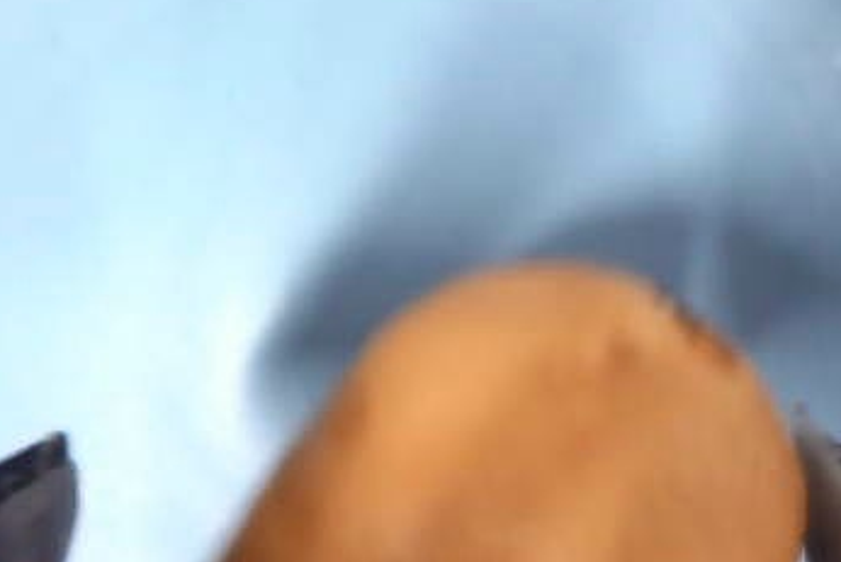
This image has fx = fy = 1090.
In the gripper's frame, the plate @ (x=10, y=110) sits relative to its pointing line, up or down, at 3.3 cm up.
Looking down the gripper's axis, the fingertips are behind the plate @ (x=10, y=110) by 4.6 cm.
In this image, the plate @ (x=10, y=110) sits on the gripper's left.
